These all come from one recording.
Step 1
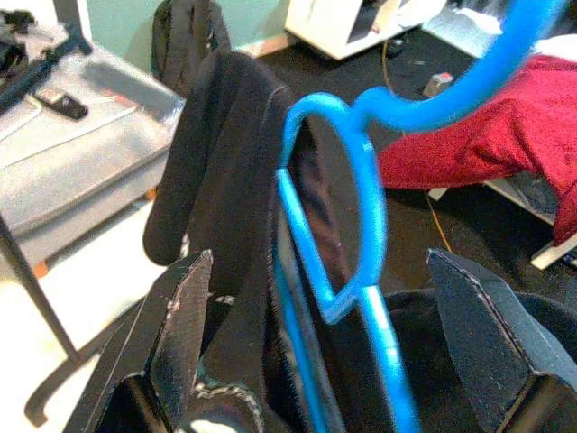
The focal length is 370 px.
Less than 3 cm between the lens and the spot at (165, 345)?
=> Nope.
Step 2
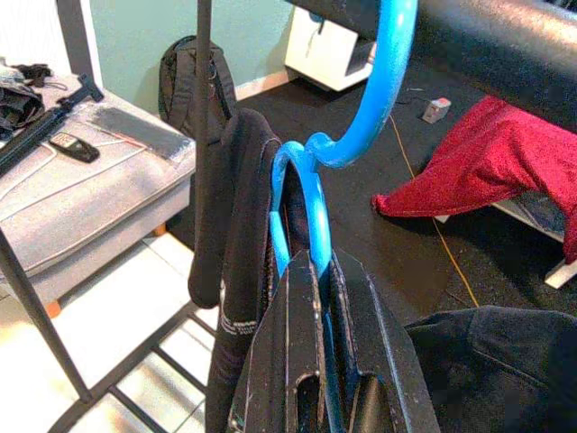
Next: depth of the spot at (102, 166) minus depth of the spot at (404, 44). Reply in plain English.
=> The spot at (102, 166) sits 76 cm further back.
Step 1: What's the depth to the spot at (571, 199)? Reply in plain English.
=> I'd estimate 98 cm.
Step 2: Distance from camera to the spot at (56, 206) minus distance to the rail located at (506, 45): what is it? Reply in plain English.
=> The spot at (56, 206) is farther by 65 cm.
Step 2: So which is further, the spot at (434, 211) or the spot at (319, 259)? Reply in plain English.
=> It would be the spot at (434, 211).
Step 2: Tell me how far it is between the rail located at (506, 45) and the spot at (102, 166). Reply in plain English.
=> The distance is about 89 cm.
